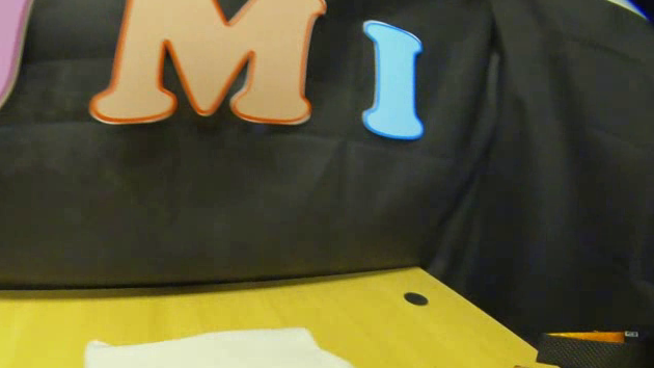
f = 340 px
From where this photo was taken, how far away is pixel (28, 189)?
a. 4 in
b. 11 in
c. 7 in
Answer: b.
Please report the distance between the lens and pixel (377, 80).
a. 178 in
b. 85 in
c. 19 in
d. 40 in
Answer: c.
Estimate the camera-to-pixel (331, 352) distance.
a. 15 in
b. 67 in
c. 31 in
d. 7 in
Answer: a.
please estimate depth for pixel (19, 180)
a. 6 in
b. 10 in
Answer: b.
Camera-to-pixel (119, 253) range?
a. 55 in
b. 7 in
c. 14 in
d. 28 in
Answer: c.
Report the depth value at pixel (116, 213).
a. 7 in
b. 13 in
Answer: b.
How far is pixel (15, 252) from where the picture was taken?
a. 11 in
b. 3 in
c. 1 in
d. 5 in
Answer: a.
